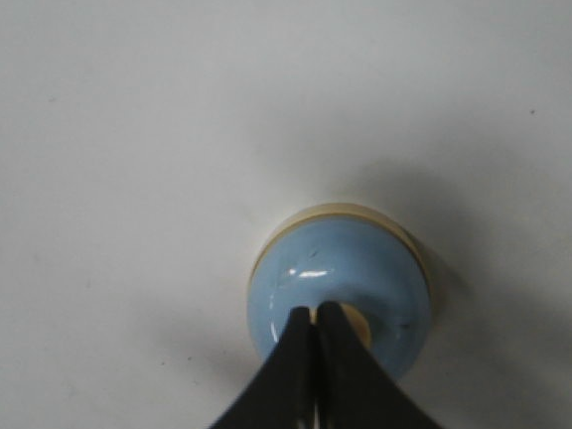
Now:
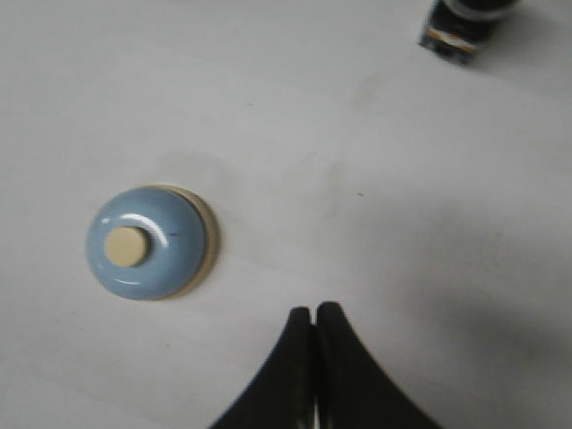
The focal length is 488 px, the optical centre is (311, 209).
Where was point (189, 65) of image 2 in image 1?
[456, 18]
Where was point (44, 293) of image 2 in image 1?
[150, 317]
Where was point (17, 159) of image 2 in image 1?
[142, 107]
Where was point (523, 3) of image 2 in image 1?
out of view
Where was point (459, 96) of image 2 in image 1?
out of view
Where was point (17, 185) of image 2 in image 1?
[136, 148]
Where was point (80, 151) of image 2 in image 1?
[246, 120]
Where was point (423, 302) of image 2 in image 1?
out of view
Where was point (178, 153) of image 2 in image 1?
[399, 160]
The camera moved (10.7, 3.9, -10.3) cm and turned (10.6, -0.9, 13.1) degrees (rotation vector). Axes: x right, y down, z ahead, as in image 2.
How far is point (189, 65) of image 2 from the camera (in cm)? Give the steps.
In image 1: (456, 18)
Lens distortion: small
With the camera's turn undone = (456, 18) rotated by (-10.6, 0.9, -13.1) degrees = (421, 88)
Shift in x = 421 − 189 = 232 px
Pixels from centre = 421 − 311 = 110 px
Depth = (focal length × move right − pixels from centre × move ahead) / shift = (488 × 10.7 − 110 × (-10.3)) / 232 = (5221.6 − (-1133)) / 232 = 6354.6 / 232 = 27.4 cm
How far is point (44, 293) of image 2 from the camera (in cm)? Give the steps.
In image 1: (150, 317)
Lens distortion: small
With the camera's turn undone = (150, 317) rotated by (-10.6, 0.9, -13.1) degrees = (189, 451)
Shift in y = 451 − 293 = 158 px
Pixels from centre = 451 − 209 = 242 px
Depth = (focal length × move down − pixels from centre × move ahead) / shift = (488 × 3.9 − 242 × (-10.3)) / 158 = (1903.2 − (-2492.6)) / 158 = 4395.8 / 158 = 27.8 cm
